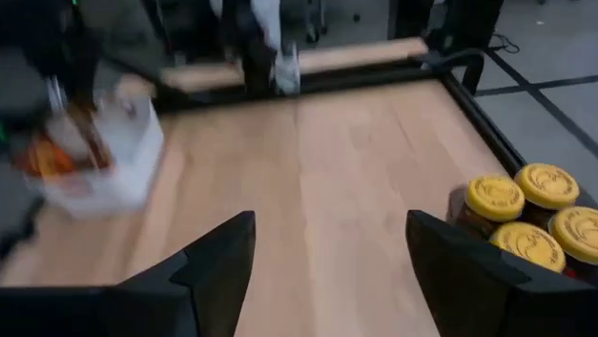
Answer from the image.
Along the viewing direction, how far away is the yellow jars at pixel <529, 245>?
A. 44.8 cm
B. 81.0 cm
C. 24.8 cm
C. 24.8 cm
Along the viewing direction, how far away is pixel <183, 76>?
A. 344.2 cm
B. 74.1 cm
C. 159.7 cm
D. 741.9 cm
B. 74.1 cm
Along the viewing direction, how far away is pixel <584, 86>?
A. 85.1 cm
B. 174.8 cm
B. 174.8 cm
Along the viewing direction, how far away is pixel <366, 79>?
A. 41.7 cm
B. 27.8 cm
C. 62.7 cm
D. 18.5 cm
C. 62.7 cm
